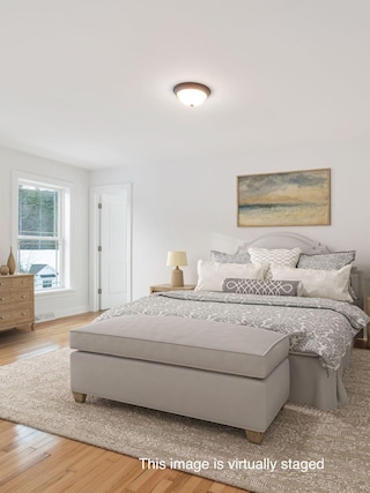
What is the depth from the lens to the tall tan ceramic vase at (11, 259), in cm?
468.8
